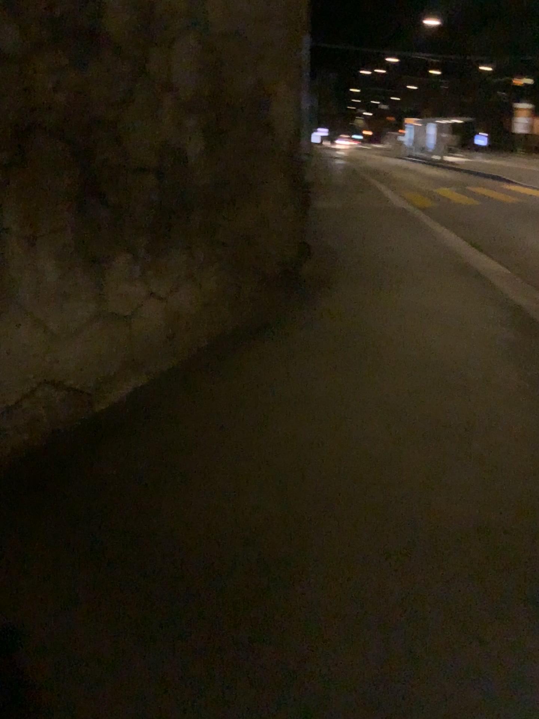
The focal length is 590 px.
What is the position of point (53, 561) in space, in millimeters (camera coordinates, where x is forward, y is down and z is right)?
(2088, 738, -755)

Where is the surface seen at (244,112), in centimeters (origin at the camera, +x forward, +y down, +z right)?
(434, -175, -18)

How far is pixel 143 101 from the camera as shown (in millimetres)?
3148

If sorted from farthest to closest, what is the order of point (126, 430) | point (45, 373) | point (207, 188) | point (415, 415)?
point (207, 188) > point (415, 415) > point (126, 430) > point (45, 373)

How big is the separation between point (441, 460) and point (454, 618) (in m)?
1.00

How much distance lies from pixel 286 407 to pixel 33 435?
1321 mm

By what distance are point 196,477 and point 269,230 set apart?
9.05ft

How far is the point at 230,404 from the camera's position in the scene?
3.35m

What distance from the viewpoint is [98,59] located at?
2863mm

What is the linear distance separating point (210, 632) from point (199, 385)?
1907 mm

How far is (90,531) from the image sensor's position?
225cm

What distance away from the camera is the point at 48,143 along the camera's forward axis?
2.62 meters

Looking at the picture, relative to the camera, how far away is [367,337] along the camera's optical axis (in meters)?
4.52

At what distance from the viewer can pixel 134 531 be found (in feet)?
7.41

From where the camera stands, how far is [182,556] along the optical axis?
2.13 meters

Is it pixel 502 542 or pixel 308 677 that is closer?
pixel 308 677

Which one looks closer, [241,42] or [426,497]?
[426,497]

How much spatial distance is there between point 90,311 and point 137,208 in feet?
2.14

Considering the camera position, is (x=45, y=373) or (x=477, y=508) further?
(x=45, y=373)

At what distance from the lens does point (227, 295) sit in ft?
14.8

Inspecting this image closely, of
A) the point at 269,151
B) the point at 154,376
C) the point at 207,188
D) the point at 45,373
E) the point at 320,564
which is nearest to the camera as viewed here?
the point at 320,564

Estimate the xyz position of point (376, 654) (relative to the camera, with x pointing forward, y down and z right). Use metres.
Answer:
(1.75, 0.89, 0.32)

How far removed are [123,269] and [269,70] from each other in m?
2.27
